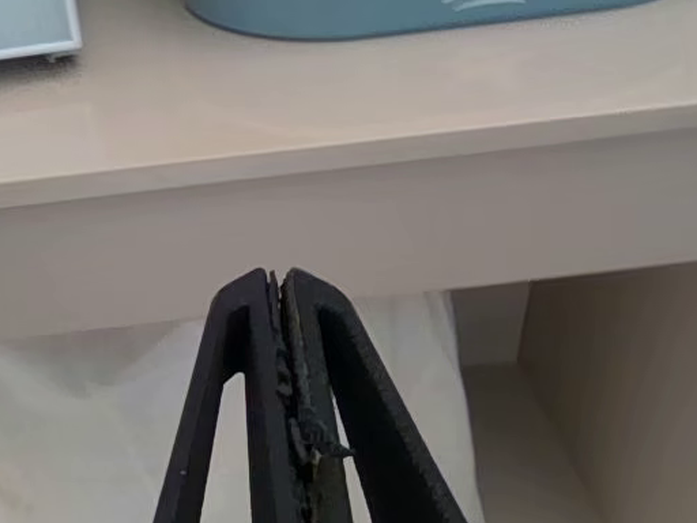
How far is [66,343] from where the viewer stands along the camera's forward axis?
598 mm

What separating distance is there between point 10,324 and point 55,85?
0.450 feet

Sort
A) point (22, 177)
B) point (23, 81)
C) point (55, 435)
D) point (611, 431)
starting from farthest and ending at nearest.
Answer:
1. point (611, 431)
2. point (55, 435)
3. point (23, 81)
4. point (22, 177)

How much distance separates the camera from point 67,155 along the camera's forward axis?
426mm

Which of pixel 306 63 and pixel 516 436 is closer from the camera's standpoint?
pixel 306 63

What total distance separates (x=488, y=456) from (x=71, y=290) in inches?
22.68

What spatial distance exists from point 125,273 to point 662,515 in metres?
0.521

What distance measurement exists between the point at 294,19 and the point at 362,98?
0.285 ft

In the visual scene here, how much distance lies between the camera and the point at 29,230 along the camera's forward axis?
42.7cm

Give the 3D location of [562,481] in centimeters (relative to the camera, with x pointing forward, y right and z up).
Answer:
(89.5, 20.6, -21.7)

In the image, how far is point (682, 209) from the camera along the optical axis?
1.692 ft

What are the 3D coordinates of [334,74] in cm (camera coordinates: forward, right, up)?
(49.9, -1.0, 10.1)

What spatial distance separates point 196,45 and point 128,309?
0.167 meters

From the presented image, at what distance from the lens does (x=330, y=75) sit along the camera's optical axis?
0.498 metres

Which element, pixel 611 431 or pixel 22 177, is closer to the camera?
pixel 22 177

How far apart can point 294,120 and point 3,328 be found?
0.192 meters

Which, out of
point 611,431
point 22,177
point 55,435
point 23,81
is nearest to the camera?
point 22,177

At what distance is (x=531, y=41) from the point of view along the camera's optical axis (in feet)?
1.747

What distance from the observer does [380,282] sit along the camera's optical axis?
0.499 meters

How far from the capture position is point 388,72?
0.501m

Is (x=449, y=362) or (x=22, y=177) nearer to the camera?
(x=22, y=177)

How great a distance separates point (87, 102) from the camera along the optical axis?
1.543ft

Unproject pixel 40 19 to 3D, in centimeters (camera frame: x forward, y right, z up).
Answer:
(47.9, -17.0, 13.3)
